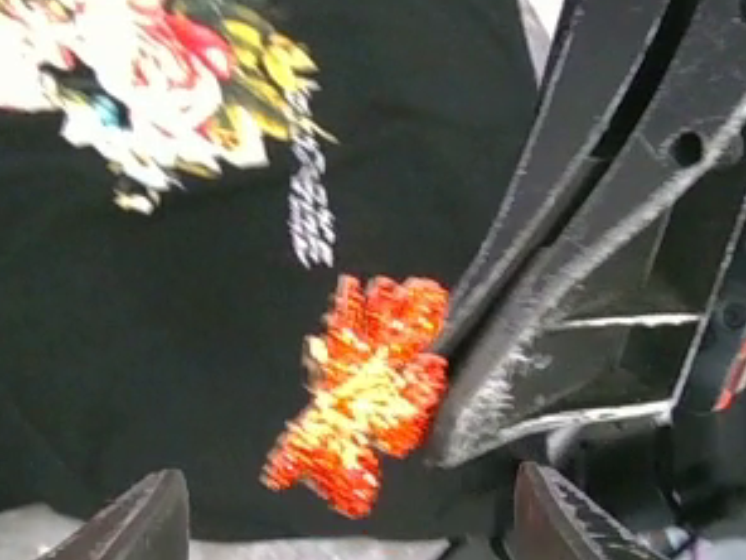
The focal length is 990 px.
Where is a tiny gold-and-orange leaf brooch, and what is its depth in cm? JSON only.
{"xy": [379, 379], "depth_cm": 17.8}
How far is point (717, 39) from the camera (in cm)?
20.6
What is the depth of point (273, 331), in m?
0.491
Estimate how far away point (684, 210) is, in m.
0.227
